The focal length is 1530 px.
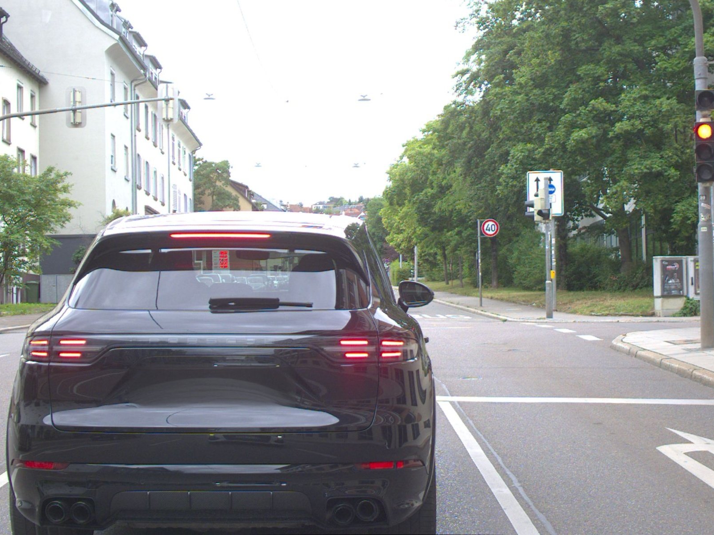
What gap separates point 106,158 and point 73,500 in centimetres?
6425

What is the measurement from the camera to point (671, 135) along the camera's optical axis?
44.0 meters

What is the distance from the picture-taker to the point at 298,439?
6380 millimetres

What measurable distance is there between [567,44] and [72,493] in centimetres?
4032

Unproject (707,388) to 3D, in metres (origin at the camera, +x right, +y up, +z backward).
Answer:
(3.91, -1.33, -17.01)

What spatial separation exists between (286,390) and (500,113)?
162 feet

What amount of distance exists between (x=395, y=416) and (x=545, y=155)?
128 ft

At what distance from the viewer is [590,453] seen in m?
11.3

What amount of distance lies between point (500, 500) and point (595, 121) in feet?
113

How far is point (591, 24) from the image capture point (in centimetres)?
4339

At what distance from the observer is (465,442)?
11763 mm

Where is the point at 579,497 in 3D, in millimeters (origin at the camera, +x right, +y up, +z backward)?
(1368, -1410, -9422)

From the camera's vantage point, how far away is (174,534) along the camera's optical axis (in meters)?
6.64

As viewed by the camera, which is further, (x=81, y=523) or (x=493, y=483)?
(x=493, y=483)

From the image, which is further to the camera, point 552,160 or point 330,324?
point 552,160

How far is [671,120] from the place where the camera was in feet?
136

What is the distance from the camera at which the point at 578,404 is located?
15.0 metres

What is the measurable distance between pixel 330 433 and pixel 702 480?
4360 millimetres

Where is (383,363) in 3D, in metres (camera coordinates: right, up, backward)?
(0.12, -0.41, -6.58)

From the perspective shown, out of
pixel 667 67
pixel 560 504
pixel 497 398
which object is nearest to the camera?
pixel 560 504

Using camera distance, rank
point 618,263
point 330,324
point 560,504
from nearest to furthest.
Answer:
point 330,324, point 560,504, point 618,263

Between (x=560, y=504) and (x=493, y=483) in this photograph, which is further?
(x=493, y=483)

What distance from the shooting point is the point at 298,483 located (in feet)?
21.0
